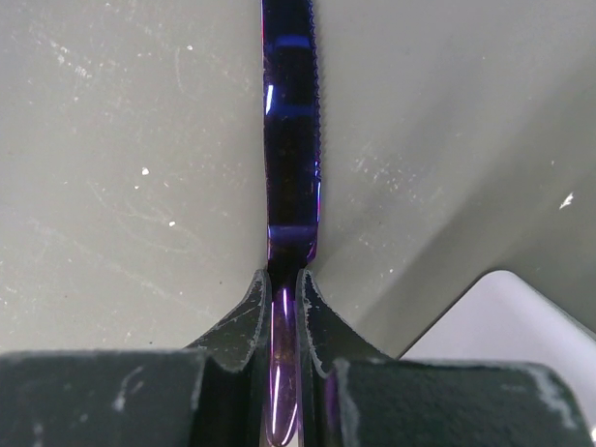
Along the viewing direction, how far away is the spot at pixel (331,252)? Approximately 147 mm
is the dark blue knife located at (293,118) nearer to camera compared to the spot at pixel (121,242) Yes
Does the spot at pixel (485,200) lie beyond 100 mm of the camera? Yes
